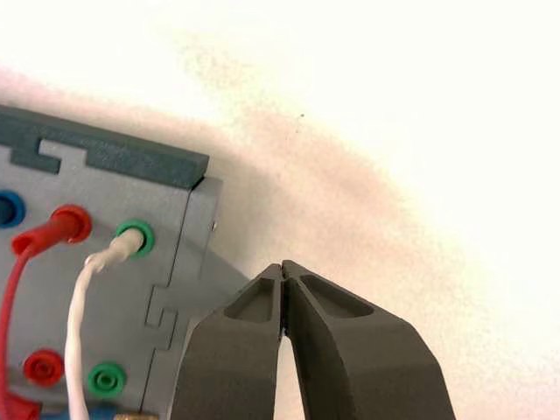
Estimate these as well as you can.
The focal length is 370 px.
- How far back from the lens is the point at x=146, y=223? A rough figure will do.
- around 5 inches
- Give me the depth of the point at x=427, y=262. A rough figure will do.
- around 9 inches
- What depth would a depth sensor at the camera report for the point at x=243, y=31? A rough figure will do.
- around 8 inches
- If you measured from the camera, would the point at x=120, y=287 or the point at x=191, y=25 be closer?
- the point at x=120, y=287
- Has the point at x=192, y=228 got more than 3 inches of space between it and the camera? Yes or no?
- yes
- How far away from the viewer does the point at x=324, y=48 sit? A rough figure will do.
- around 8 inches
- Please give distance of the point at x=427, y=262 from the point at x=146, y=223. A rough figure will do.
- around 7 inches
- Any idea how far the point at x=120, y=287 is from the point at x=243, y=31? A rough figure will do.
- around 6 inches
